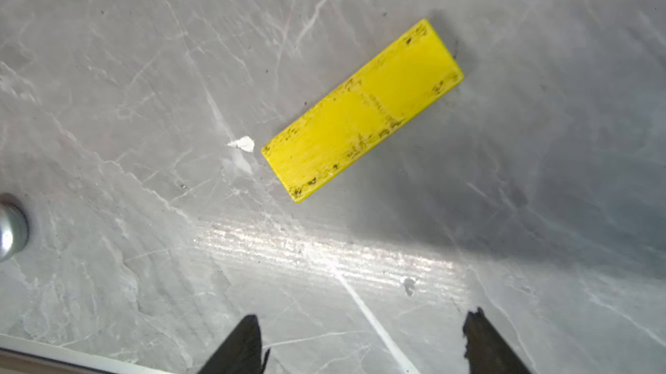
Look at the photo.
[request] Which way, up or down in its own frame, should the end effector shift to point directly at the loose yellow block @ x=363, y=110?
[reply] up
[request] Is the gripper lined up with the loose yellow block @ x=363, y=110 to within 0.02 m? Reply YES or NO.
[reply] NO
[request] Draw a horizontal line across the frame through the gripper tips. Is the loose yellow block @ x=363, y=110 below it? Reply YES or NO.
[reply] NO
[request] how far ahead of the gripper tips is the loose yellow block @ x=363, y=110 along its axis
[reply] approx. 7.4 cm
